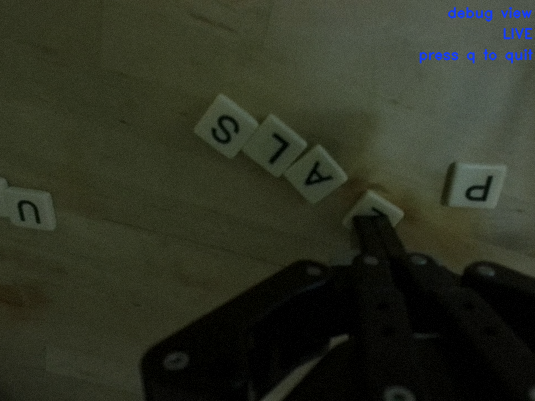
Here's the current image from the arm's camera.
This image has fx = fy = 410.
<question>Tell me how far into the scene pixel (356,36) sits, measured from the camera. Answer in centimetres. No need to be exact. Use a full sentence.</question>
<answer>Relative to the camera, pixel (356,36) sits at a depth of 14 cm.</answer>
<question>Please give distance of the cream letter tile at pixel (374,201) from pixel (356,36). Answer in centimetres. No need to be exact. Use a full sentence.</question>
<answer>Going straight from the cream letter tile at pixel (374,201) to pixel (356,36) covers 6 cm.</answer>
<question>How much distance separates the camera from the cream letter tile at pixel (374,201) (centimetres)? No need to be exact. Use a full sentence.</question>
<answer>The camera sees the cream letter tile at pixel (374,201) at a depth of 17 cm.</answer>
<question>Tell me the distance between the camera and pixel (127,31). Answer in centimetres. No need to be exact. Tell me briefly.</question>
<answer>From the lens, pixel (127,31) is about 15 cm away.</answer>
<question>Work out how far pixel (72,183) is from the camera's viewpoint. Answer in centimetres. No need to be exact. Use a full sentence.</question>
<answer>The distance from the camera to pixel (72,183) comes out to 18 cm.</answer>
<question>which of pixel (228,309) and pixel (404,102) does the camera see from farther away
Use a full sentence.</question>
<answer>In this photo, of pixel (228,309) and pixel (404,102), the more distant one is pixel (404,102).</answer>
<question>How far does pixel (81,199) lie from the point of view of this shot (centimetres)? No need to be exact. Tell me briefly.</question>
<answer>The depth of pixel (81,199) is 19 cm.</answer>
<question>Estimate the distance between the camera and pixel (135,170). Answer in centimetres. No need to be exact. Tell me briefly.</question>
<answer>Looking through the camera, pixel (135,170) is about 17 cm away.</answer>
